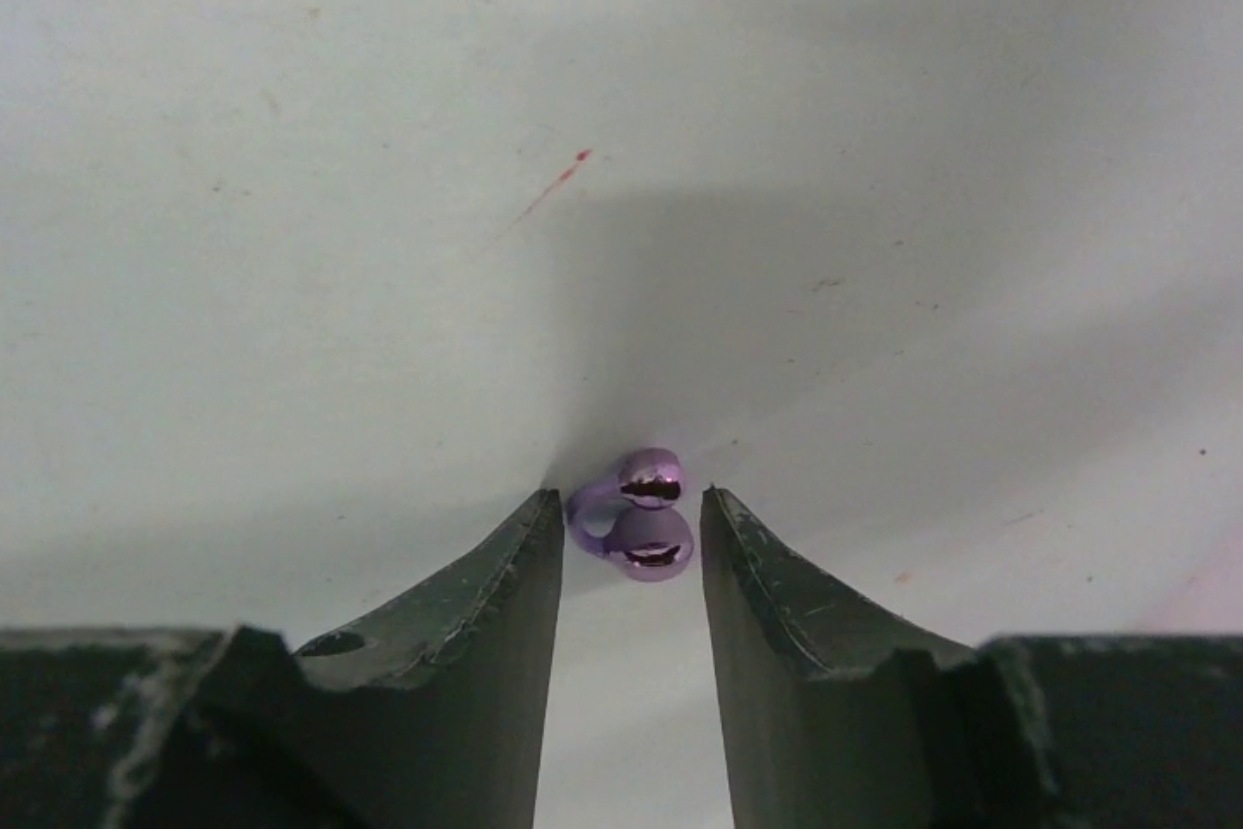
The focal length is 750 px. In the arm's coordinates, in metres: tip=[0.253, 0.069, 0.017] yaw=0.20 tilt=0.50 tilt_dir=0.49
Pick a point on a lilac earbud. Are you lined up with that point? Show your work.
Lilac earbud: at (648, 544)
Spot straight below the gripper: (621, 492)
Gap right in the image ≈ 0.002 m
Gap up in the image ≈ -0.010 m
Image right, in the arm's axes = (cos(yaw), sin(yaw)) = (cos(0.20), sin(0.20)) = (0.980, 0.199)
Image up, in the arm's axes = (-sin(yaw), cos(yaw)) = (-0.199, 0.980)
Move = gap right × image right + gap up × image up = 0.002 × (0.980, 0.199) + (-0.010) × (-0.199, 0.980) = (0.004, -0.009) m
New position = tip + move = (0.253, 0.069) + (0.004, -0.009) = (0.257, 0.060) m
Distance to move = √(0.004² + (-0.009)²) = 0.010 m
Lined up (within 0.02 m)? 0.010 < 0.02, so yes
